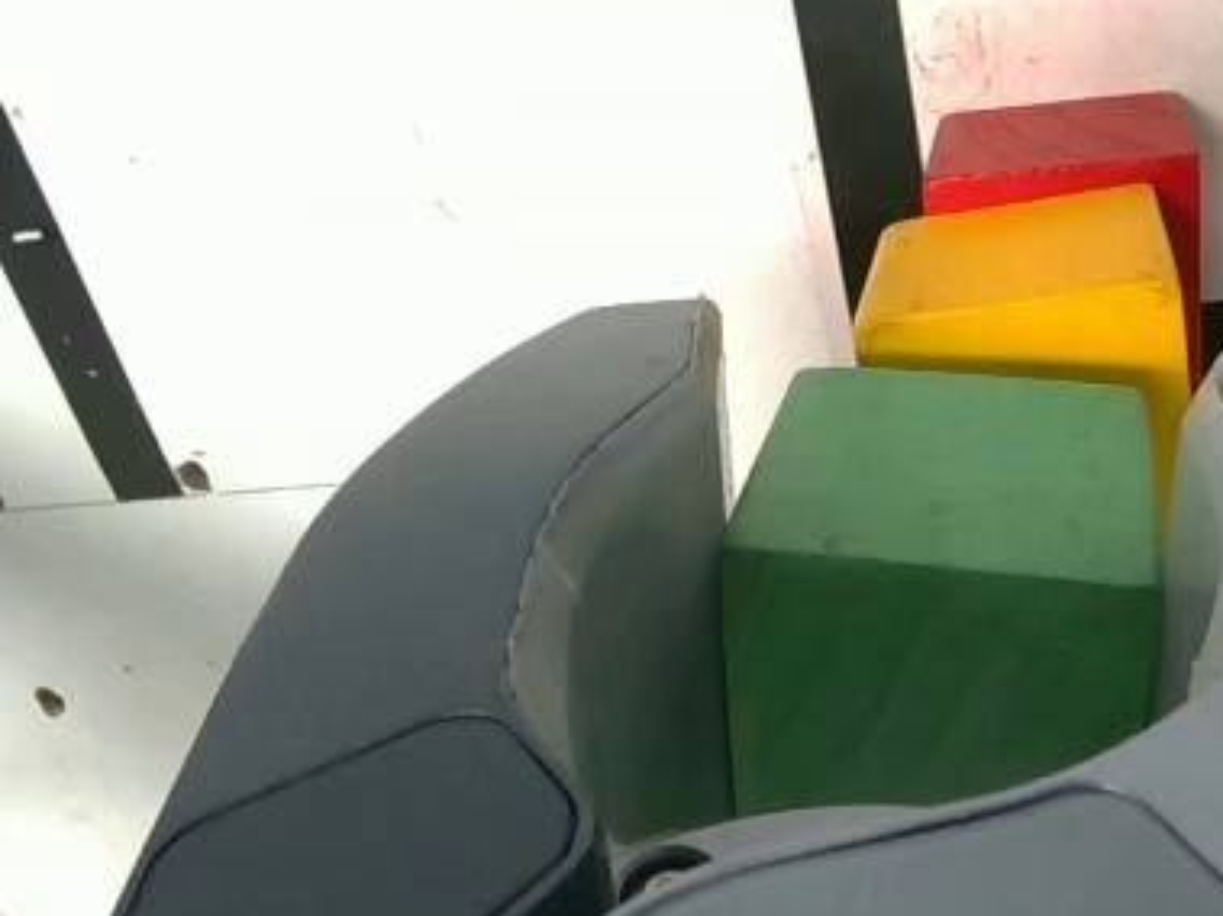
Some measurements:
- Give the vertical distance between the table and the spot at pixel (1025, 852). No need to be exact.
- Its height is 18 centimetres.
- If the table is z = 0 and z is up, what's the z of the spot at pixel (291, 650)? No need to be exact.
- Its height is 17 centimetres.
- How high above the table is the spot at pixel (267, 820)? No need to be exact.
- It's 18 centimetres up.
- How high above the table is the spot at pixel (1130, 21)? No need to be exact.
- Its height is 0 centimetres.
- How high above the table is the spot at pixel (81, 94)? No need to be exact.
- It's 0 centimetres up.
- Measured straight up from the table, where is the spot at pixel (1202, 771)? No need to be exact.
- Its height is 18 centimetres.
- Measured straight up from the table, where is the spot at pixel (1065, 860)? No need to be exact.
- Its height is 18 centimetres.
